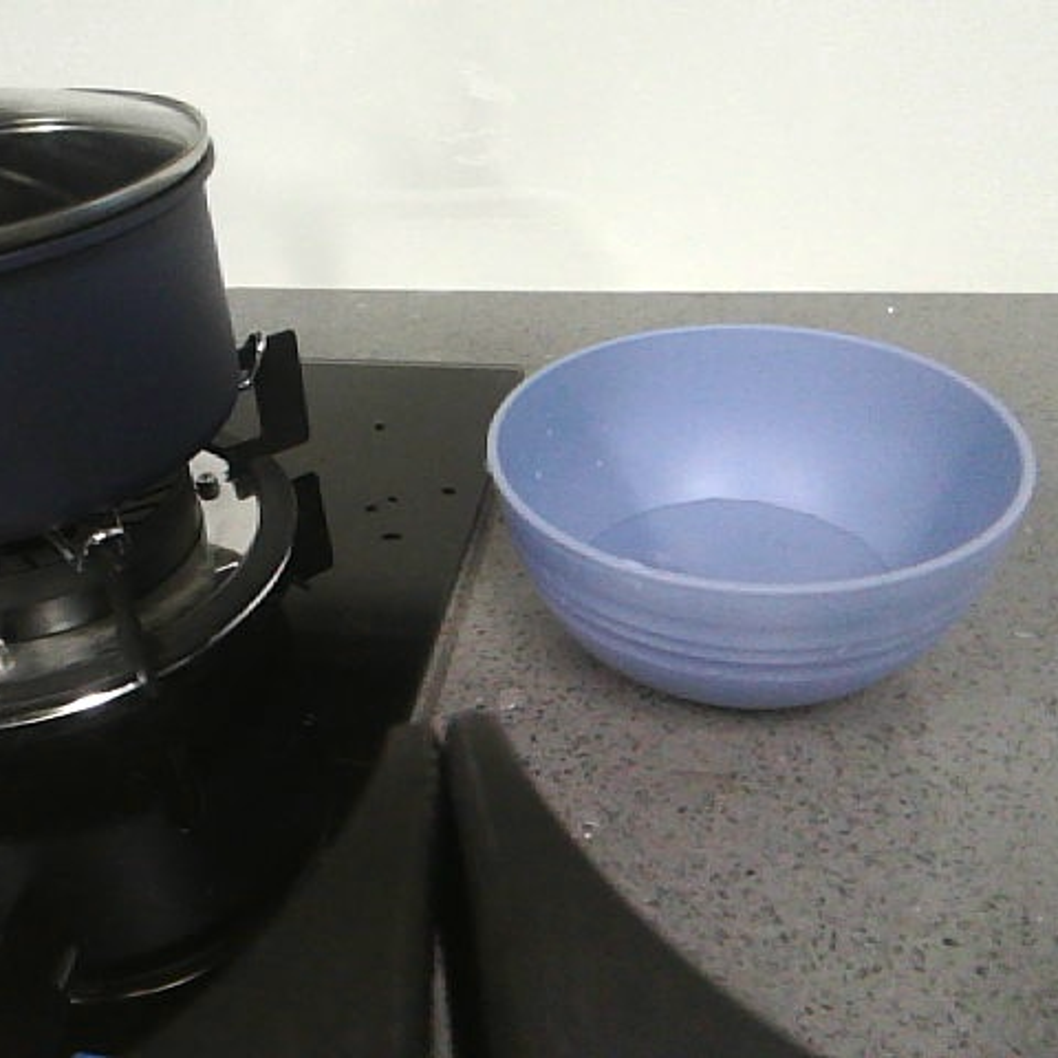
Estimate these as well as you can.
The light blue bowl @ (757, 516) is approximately 5in in width.
